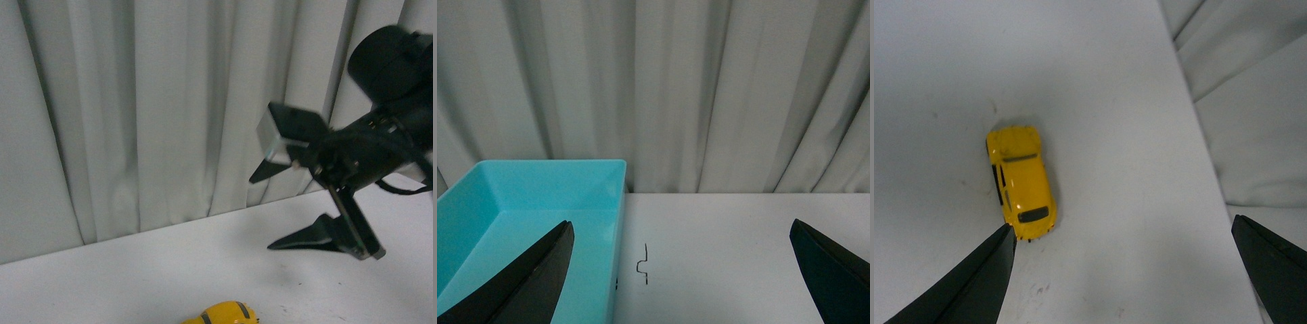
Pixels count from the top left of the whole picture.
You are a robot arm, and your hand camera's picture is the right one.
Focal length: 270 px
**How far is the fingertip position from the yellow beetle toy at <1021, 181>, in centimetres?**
About 13.2 centimetres from the yellow beetle toy at <1021, 181>.

